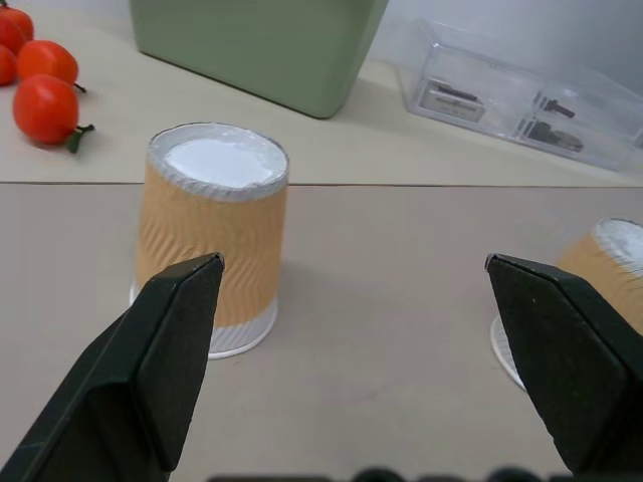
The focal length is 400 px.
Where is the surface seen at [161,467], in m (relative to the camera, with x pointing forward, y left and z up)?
(0.069, 0.028, -0.039)

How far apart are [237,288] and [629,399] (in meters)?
0.141

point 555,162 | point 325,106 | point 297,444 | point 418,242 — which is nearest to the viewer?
point 297,444

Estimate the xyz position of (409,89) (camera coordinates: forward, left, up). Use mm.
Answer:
(561, -124, 216)

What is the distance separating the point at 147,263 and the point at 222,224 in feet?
0.149

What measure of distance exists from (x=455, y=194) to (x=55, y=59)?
1.186 feet

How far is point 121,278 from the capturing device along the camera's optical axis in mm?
216

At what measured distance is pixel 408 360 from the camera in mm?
219

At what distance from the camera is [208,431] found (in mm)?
168

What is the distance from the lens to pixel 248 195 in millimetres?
152

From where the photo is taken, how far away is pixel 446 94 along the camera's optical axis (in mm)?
530

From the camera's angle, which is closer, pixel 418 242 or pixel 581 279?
pixel 581 279

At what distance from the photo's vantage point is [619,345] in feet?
0.205

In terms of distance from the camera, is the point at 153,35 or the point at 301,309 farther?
the point at 153,35

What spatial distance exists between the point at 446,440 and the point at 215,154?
16.8 cm

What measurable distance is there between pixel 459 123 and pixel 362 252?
0.358 metres

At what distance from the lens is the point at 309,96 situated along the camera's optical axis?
1.356ft

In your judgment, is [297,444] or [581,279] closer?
[581,279]

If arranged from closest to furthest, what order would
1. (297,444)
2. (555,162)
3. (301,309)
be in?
(297,444)
(301,309)
(555,162)

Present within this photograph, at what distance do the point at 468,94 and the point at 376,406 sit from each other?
0.468 metres

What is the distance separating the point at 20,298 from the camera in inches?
7.61

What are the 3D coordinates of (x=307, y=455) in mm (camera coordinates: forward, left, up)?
(169, 6, -91)

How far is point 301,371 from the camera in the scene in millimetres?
201
